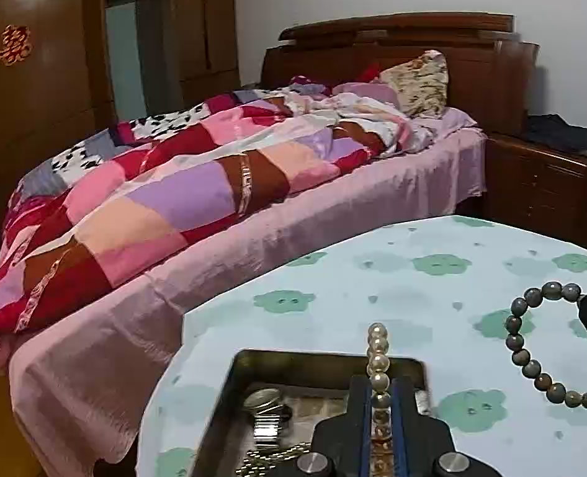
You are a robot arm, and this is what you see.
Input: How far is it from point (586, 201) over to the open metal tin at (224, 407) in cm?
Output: As the crow flies, point (586, 201) to the open metal tin at (224, 407) is 161.8 cm.
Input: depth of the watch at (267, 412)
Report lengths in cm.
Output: The watch at (267, 412) lies at roughly 25.7 cm from the camera.
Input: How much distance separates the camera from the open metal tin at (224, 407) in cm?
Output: Along the camera's viewing axis, the open metal tin at (224, 407) is 26.2 cm out.
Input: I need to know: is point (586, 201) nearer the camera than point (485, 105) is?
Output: yes
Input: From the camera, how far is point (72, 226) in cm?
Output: Point (72, 226) sits 95.6 cm from the camera.
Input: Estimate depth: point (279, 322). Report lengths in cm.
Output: Point (279, 322) sits 38.4 cm from the camera.
